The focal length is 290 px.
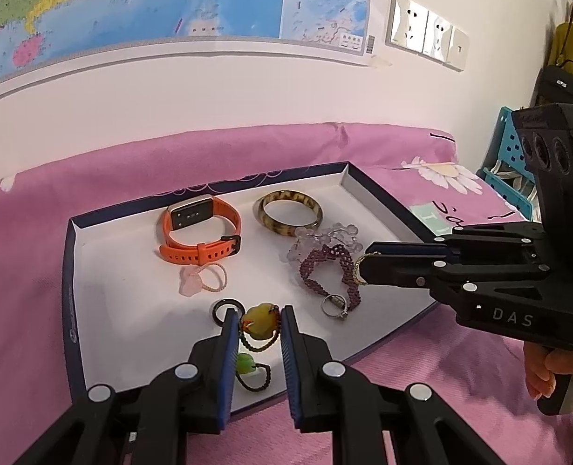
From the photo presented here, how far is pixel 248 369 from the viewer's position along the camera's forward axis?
0.151m

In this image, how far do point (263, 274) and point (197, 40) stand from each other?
0.248 metres

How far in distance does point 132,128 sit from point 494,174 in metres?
0.951

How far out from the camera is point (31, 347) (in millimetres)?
129

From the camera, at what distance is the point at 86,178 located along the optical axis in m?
0.248

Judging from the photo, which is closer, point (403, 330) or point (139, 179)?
point (403, 330)

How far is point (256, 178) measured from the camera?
272mm

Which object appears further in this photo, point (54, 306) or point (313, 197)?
point (313, 197)

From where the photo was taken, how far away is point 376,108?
0.420m

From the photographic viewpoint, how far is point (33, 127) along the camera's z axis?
19.7 centimetres

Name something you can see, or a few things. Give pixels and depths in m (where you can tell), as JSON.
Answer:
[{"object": "tray", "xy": [71, 278], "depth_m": 0.160}, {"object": "amber bead ring", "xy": [259, 318]}]

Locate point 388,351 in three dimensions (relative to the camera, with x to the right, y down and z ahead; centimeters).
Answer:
(7.5, 8.4, 18.4)

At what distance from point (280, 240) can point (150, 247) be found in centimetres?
11.2

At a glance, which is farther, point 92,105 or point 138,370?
point 92,105

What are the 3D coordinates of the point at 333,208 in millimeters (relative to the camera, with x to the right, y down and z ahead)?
(50, -25, 300)

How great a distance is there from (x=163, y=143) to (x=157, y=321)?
203 mm

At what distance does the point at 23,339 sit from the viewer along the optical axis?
13.1cm

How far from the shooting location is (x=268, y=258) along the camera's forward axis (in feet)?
0.761
